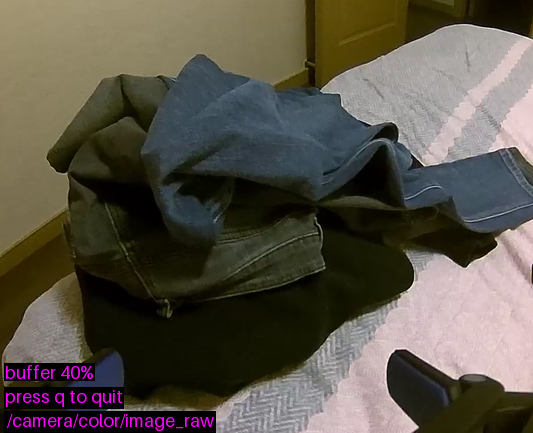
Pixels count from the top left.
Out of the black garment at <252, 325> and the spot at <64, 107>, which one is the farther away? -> The spot at <64, 107>
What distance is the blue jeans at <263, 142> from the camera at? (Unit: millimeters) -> 376 mm
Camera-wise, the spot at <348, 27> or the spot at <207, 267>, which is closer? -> The spot at <207, 267>
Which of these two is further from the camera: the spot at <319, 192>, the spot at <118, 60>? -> The spot at <118, 60>
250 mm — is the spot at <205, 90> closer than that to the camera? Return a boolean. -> False
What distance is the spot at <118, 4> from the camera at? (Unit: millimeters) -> 1129 mm
